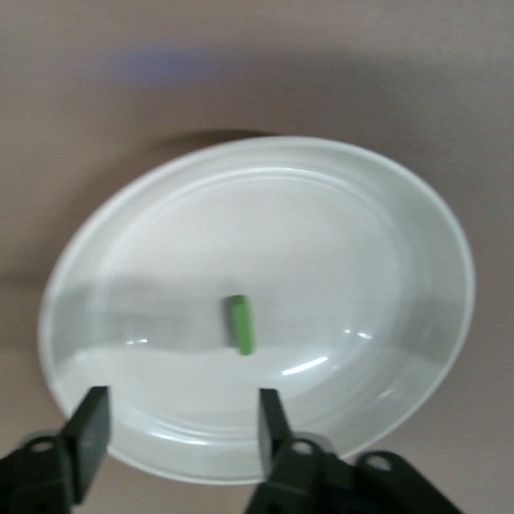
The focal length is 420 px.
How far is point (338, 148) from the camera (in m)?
0.151
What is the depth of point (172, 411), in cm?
22.9
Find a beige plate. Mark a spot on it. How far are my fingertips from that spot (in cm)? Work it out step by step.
Where the fingertips would meet: pixel (186, 409), depth ~ 16.4 cm
Beige plate: pixel (350, 269), depth ~ 19.9 cm
Forward = object depth - fingertip depth = 19.9 - 16.4 = 3.5 cm
Right of the fingertips ~ 7.7 cm
Down from the fingertips ~ -5.5 cm
Distance = sqrt(forward**2 + right**2 + down**2) = sqrt(3.5**2 + 7.7**2 + (-5.5)**2) = 10.1 cm
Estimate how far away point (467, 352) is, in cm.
24.2
